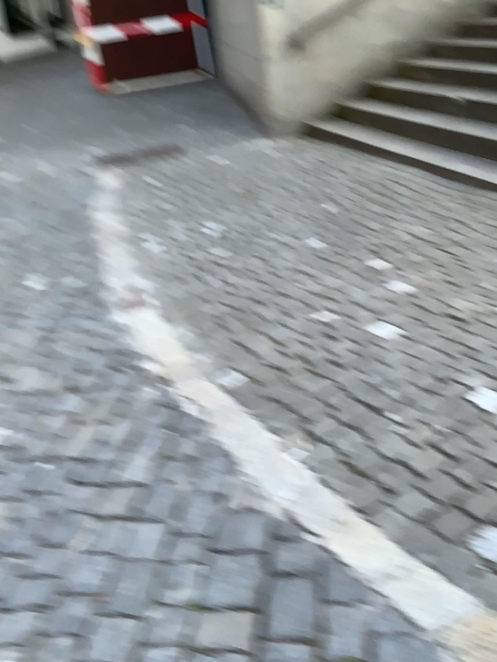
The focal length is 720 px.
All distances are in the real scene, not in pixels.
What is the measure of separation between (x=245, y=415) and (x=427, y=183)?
109 inches

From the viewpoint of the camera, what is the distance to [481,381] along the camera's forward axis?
8.24ft

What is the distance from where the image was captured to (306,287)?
3.53 m

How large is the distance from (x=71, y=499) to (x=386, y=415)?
1.05 meters

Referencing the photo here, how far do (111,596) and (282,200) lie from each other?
10.4ft

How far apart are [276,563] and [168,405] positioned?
0.97 metres

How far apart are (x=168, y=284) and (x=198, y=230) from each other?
66cm

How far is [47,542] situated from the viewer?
211 centimetres

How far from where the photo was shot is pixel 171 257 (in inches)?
165

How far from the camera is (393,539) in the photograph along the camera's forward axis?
6.17ft

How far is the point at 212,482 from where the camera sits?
89.1 inches

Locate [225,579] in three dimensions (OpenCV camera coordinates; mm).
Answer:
(-58, 638, 1883)

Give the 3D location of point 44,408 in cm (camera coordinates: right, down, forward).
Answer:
(-80, 30, 288)

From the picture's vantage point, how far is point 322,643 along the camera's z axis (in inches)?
65.5

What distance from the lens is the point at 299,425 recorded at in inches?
97.1

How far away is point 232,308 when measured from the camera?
11.4ft

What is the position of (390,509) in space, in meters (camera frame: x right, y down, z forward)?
(0.39, 0.49, 2.00)

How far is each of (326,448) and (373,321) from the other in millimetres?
884
